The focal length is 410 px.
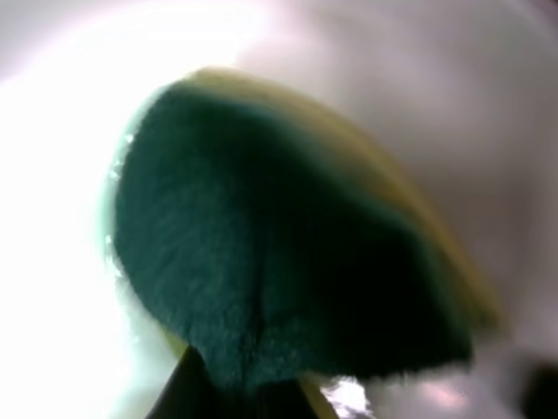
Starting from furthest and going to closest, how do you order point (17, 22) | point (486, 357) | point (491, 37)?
point (486, 357)
point (491, 37)
point (17, 22)

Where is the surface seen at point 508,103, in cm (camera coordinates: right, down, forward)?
(5.5, -2.6, 10.5)

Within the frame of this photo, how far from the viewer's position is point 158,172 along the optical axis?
0.08 m

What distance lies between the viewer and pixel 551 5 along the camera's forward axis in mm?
100

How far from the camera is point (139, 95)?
0.265 feet

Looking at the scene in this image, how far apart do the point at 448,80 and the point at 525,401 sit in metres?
0.09

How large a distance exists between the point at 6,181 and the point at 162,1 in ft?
0.17

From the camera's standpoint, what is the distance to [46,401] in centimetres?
9.6

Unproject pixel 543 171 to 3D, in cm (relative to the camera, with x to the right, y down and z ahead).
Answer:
(6.8, -1.0, 11.2)

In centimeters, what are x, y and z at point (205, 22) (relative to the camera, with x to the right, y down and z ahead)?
(-1.5, -3.8, 8.2)

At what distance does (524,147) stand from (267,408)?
0.09m

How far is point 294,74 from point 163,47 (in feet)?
0.09

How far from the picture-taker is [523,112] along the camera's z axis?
10.7 centimetres

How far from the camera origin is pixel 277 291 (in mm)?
79

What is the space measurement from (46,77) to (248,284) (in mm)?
58

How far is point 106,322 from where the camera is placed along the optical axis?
9.3 centimetres

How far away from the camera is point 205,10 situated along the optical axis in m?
0.08

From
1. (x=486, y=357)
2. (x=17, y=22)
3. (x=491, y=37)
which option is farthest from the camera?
(x=486, y=357)

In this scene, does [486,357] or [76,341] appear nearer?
[76,341]

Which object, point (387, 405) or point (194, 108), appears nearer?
point (194, 108)

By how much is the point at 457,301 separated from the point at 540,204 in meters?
0.03

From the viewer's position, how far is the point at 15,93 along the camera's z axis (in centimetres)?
8.0
